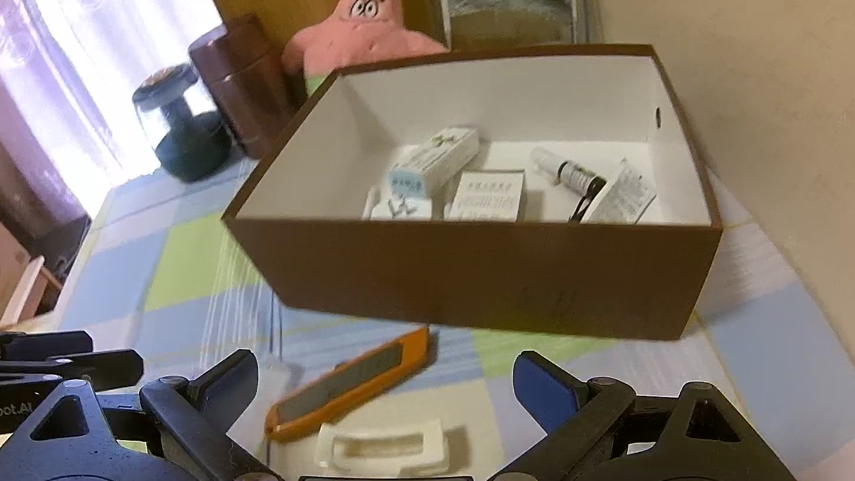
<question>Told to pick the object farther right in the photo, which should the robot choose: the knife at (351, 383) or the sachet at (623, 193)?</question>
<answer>the sachet</answer>
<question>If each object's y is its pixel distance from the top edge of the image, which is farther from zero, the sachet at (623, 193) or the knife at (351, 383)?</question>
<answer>the knife</answer>
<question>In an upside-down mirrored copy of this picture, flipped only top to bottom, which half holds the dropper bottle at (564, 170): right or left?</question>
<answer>right</answer>
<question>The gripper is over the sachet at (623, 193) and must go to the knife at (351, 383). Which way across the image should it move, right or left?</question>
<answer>left</answer>
